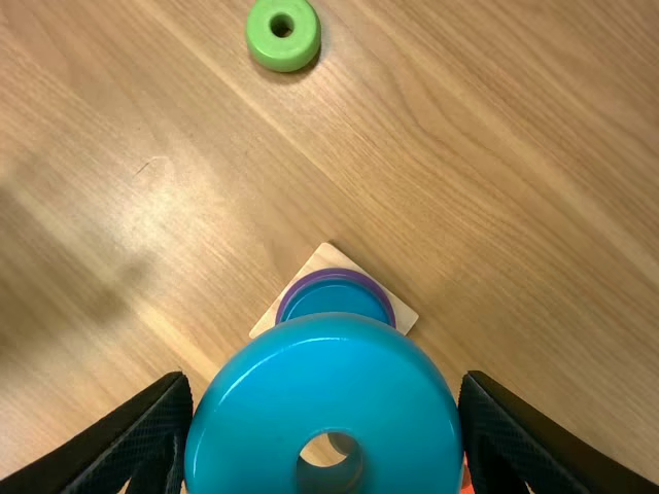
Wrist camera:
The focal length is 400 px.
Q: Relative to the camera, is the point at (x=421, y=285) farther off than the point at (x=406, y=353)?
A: Yes
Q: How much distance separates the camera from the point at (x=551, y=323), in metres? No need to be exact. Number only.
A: 0.29
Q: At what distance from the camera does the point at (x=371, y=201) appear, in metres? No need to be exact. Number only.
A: 0.29
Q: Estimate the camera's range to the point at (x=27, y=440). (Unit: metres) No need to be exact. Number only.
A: 0.29
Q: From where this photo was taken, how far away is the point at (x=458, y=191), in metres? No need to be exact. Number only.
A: 0.29
